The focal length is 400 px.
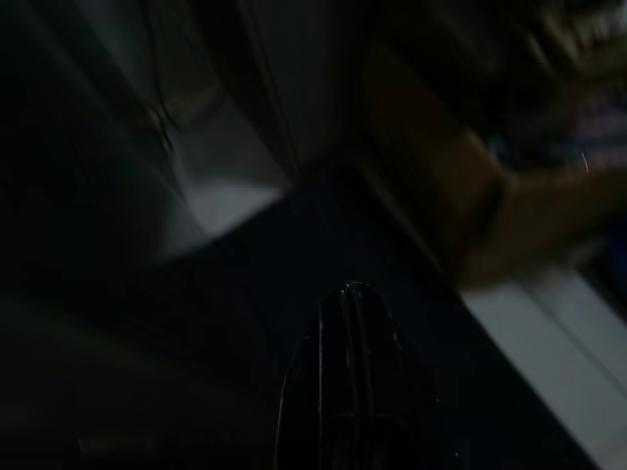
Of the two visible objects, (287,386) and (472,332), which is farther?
(472,332)

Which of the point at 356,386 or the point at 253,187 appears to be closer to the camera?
the point at 356,386

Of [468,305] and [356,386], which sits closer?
[356,386]

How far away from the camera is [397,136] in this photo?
0.78 m

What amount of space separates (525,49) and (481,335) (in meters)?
0.53

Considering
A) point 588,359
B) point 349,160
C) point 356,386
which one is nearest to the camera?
point 356,386

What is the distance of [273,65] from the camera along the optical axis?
0.68 metres

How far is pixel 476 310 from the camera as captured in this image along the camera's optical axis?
788 millimetres

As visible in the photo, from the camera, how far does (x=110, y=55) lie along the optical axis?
100.0 cm

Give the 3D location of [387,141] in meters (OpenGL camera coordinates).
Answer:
(0.151, 0.175, -0.795)

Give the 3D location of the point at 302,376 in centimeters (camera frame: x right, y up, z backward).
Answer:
(-0.2, -3.0, -7.9)

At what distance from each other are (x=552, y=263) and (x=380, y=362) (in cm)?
89.5

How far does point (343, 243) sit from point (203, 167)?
436 millimetres

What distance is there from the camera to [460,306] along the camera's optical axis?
31.29 inches

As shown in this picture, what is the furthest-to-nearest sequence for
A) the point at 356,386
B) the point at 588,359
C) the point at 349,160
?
the point at 349,160
the point at 588,359
the point at 356,386

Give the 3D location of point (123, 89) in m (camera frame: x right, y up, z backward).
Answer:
(-0.456, 0.332, -0.939)

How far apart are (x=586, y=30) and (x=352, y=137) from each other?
54.7 cm

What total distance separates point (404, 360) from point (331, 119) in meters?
0.82

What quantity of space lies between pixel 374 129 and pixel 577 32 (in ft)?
1.38

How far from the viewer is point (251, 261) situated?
0.85m

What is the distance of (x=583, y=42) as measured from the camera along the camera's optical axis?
41.6cm

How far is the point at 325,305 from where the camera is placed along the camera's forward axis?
0.305 feet

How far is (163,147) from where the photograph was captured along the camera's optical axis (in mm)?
1019
